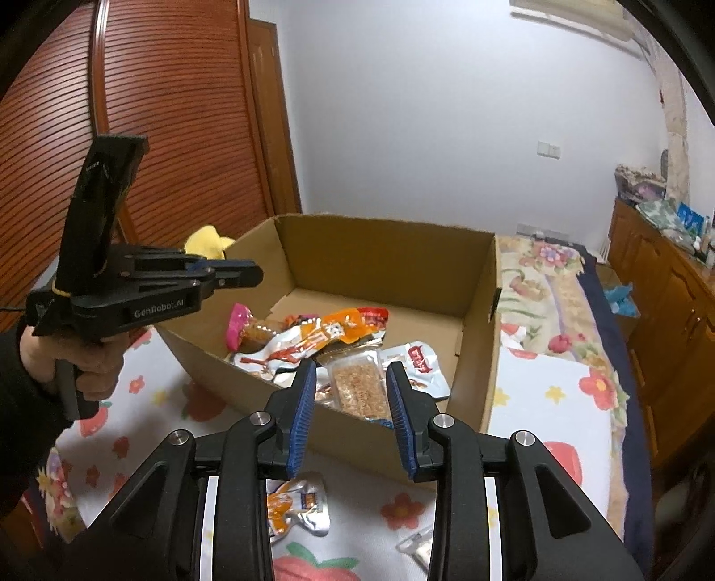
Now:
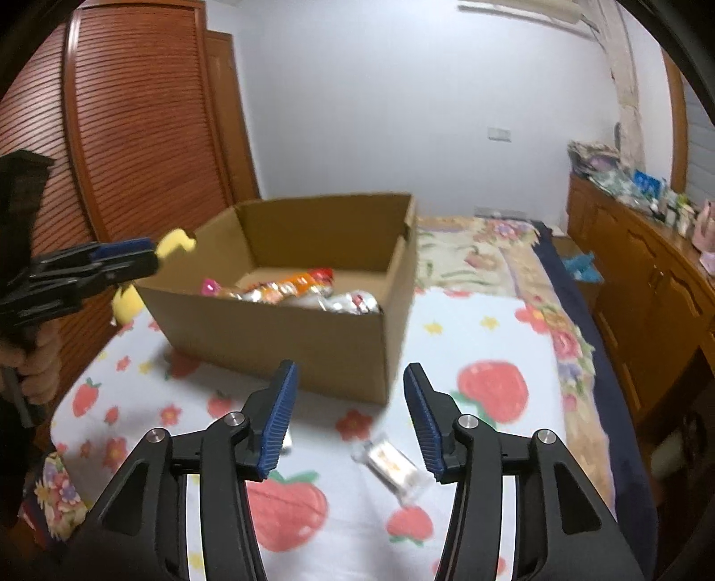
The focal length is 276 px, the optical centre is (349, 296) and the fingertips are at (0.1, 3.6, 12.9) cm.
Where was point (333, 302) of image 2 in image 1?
[386, 354]
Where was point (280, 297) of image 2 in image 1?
[323, 340]
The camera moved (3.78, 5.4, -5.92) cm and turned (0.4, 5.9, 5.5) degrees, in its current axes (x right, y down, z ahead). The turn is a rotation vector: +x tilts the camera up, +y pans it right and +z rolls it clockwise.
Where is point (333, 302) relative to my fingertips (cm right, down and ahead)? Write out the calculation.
Same point in image 1: (386, 354)
Lens distortion: small
With the camera's turn undone = (386, 354) rotated by (-0.4, -5.9, -5.5) degrees = (363, 353)
Parallax in y = 353 − 302 = 51 px
Pixels from centre = 353 − 296 = 57 px
Depth = (focal length × move down − pixels from centre × move ahead) / parallax = (276 × 5.4 − 57 × (-5.92)) / 51 = (1490.4 − (-337.44)) / 51 = 1827.84 / 51 = 35.8 cm
Right of the camera ≈ -2.2 cm
Down from the camera ≈ 0.9 cm
From the fingertips = (right, down, depth) − fingertips = (-2.2, 0.9, 35.8) − (0.1, 3.6, 12.9) = (-2.3, -2.7, 22.9) cm
Between the fingers? no
